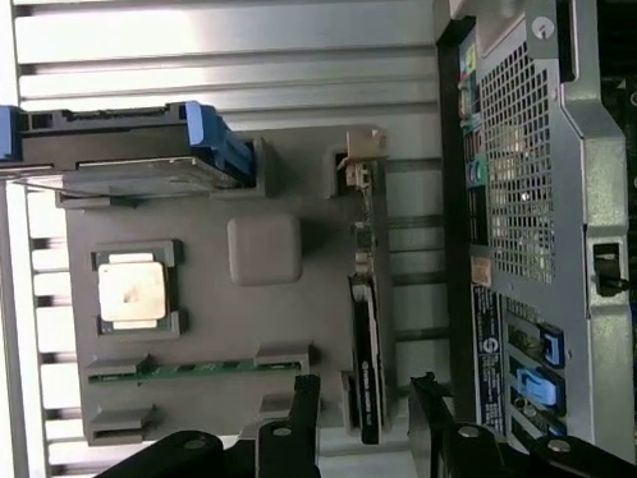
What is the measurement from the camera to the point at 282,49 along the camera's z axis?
1.147 ft

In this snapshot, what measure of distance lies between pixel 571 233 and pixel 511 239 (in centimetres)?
6.8

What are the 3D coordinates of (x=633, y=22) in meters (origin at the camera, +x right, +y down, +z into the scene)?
(0.212, -0.146, 0.323)

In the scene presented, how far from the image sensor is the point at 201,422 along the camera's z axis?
1.152 ft

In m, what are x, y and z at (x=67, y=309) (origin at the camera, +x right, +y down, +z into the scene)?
(-0.173, 0.049, 0.356)

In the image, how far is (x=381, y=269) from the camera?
0.30 metres

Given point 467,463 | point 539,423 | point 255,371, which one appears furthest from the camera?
point 255,371

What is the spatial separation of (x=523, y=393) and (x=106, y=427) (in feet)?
0.85

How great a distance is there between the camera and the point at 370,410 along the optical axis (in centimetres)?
27.7

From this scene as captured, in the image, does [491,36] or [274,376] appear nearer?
[491,36]

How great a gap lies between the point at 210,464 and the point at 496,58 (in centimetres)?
24.7

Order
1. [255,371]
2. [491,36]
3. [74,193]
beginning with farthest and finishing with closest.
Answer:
[255,371] → [74,193] → [491,36]

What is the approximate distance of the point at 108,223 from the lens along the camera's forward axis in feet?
1.14

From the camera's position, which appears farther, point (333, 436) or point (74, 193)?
point (333, 436)

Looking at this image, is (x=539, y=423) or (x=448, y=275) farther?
(x=448, y=275)

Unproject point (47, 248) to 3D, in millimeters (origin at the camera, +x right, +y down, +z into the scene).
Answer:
(-188, 7, 358)

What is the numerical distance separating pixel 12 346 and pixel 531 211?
0.35 metres

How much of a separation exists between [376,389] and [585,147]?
0.537ft

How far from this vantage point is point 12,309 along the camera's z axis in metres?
0.36

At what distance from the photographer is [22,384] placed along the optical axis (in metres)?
0.36

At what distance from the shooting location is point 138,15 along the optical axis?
0.35 meters

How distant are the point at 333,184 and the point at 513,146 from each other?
10.9 centimetres

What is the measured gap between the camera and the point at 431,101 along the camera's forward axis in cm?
34.7
